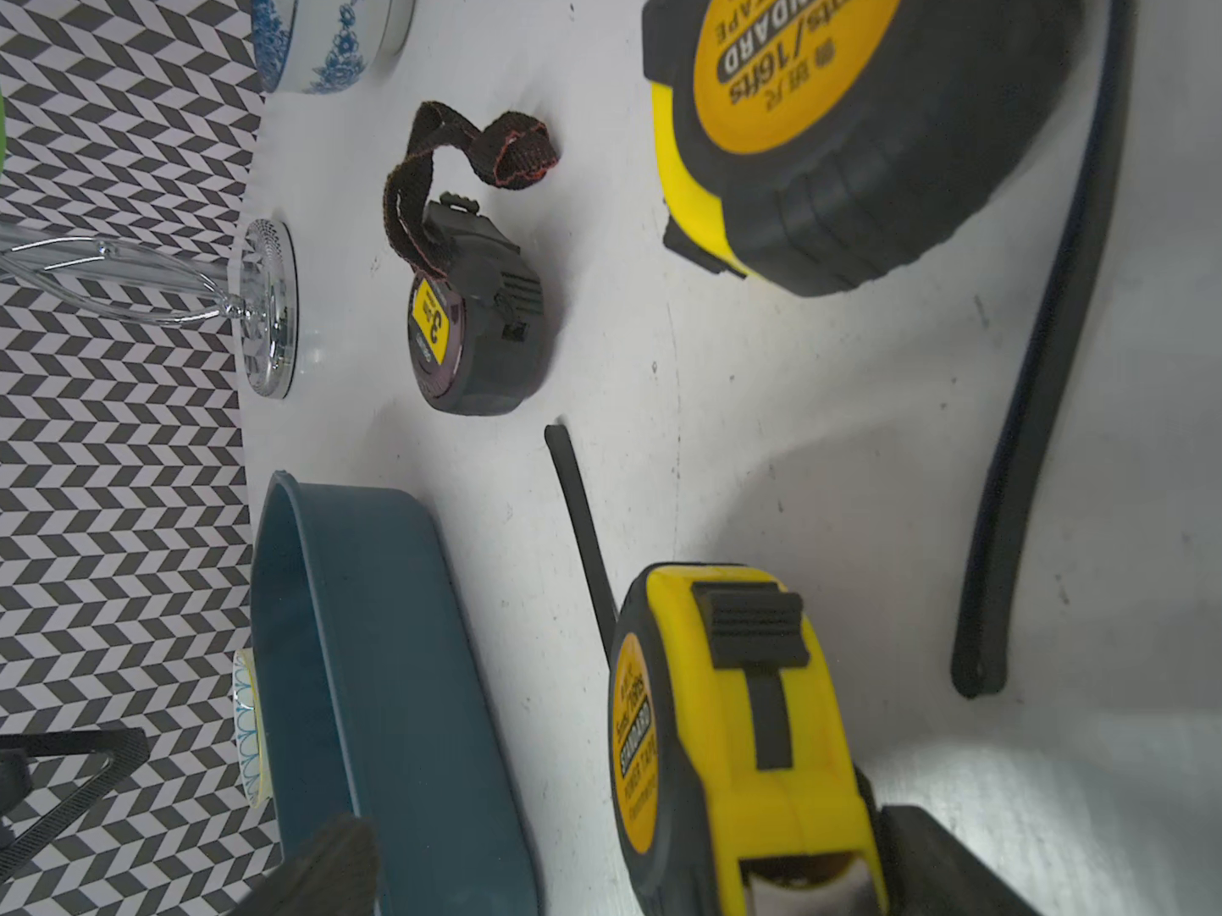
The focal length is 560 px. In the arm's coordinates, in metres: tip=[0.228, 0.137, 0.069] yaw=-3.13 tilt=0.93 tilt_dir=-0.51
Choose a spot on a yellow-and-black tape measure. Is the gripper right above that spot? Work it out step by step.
Yellow-and-black tape measure: pixel (743, 768)
Going straight down, the gripper lands at: (796, 732)
Error right in the picture ≈ 0.020 m (as if seen from straight overhead; perspective puts the point's pixel left of the landing spot)
Error up in the picture ≈ 0.017 m (as if seen from straight overhead; perspective puts the point's pixel below the landing spot)
Picture right, in the arm's axes = (cos(yaw), sin(yaw)) = (cos(-3.13), sin(-3.13)) = (-1.000, -0.012)
Picture up, in the arm's axes = (-sin(yaw), cos(yaw)) = (0.012, -1.000)
Move = error right × picture right + error up × picture up = 0.020 × (-1.000, -0.012) + 0.017 × (0.012, -1.000) = (-0.020, -0.017) m
New position = tip + move = (0.228, 0.137) + (-0.020, -0.017) = (0.208, 0.120) m
Length of the move = √((-0.020)² + (-0.017)²) = 0.026 m
Lined up (within 0.02 m)? 0.026 ≥ 0.02, so no
